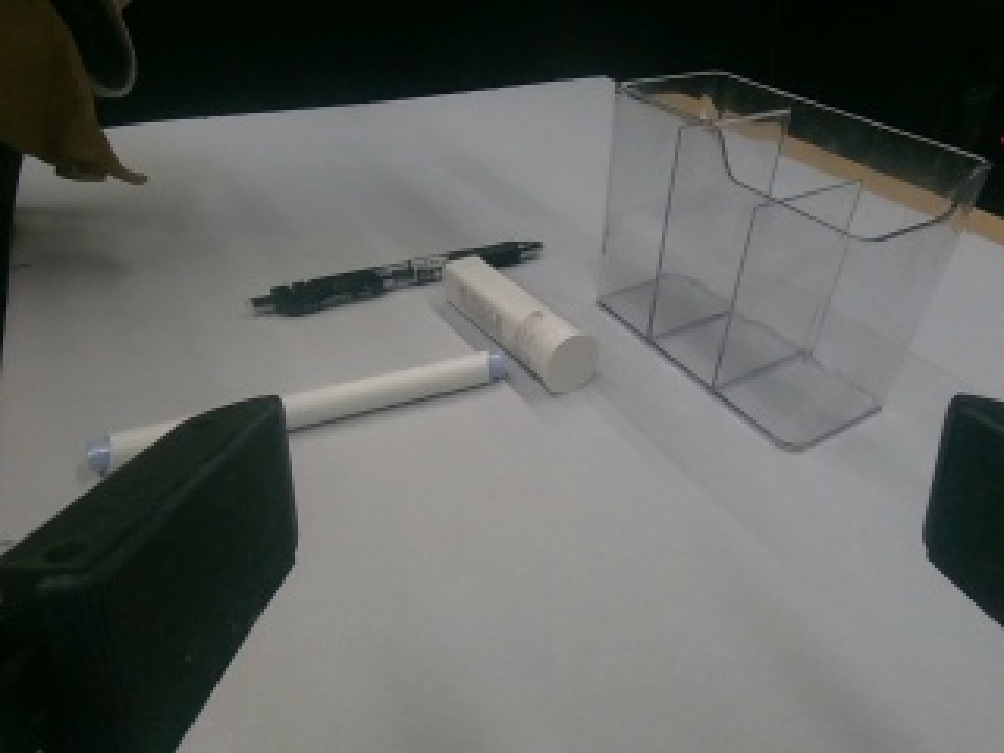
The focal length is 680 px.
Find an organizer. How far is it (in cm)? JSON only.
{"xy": [789, 211], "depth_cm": 21.6}
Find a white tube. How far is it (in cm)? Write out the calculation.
Position in the image: (556, 352)
Edge pixels: (500, 341), (535, 301)
Size in pixels = sqrt((535 - 500)^2 + (341 - 301)^2) = 53 px
Actual size: about 2.2 cm
Distance from the camera = focal length * actual size / size in pixels = 680 * 2.2 / 53 = 28.2 cm
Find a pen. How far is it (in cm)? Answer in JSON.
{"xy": [299, 299], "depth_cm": 30.8}
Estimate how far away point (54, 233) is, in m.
0.37
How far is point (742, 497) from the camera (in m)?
0.23
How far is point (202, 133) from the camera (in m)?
0.50
